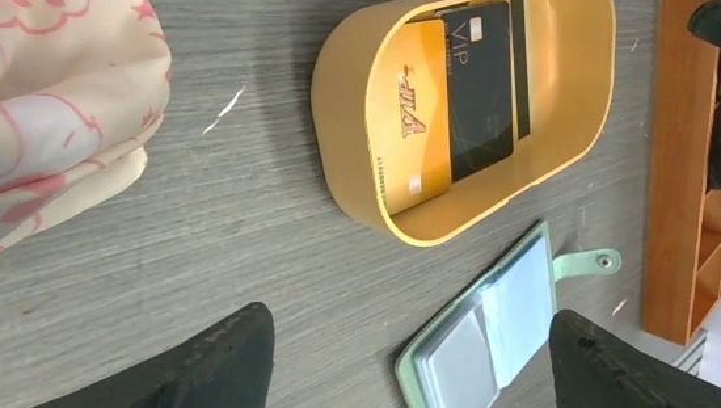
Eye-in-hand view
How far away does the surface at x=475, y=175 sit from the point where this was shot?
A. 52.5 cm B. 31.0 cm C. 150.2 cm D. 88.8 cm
B.
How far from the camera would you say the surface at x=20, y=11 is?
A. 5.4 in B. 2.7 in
A.
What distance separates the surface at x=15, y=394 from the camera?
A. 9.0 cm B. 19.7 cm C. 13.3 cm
B.
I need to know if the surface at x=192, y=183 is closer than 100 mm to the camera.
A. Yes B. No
B.
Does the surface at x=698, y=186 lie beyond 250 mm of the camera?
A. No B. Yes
B.
